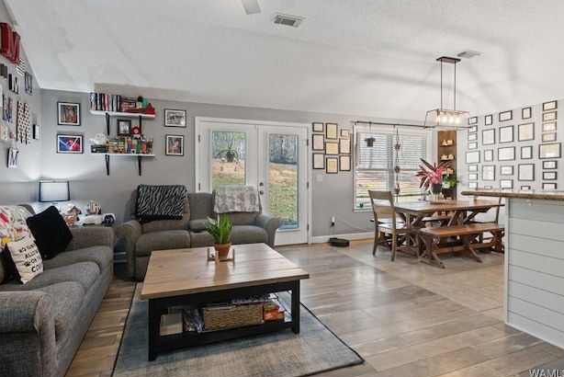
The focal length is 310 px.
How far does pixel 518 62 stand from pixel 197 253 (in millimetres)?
4681

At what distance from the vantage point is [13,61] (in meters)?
2.89

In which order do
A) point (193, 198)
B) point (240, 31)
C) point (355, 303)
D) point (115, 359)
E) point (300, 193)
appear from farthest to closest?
point (300, 193)
point (193, 198)
point (240, 31)
point (355, 303)
point (115, 359)

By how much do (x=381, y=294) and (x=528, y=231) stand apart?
4.34ft

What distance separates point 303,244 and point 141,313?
9.93 ft

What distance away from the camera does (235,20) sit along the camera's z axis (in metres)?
3.21

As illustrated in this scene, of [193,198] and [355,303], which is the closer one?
[355,303]

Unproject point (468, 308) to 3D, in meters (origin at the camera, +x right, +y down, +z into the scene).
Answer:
(1.62, 1.05, 2.70)

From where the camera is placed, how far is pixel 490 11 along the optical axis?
2.95 m

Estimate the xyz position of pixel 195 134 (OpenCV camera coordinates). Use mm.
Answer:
(-1273, -788, 4493)

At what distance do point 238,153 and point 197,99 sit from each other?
3.19 feet

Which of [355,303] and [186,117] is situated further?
[186,117]

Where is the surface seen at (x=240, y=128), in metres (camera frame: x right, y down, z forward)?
(-0.65, -0.93, 4.74)

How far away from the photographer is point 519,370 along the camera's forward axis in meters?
1.85

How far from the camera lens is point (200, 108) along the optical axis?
4.52m

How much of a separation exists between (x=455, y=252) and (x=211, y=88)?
4264mm

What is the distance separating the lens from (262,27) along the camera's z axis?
334cm

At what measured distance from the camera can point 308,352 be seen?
2.00 metres

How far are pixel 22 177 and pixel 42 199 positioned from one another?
392 mm

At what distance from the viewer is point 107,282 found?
2904 mm

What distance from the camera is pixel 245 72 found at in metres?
4.11

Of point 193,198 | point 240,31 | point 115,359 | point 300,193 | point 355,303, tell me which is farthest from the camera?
point 300,193
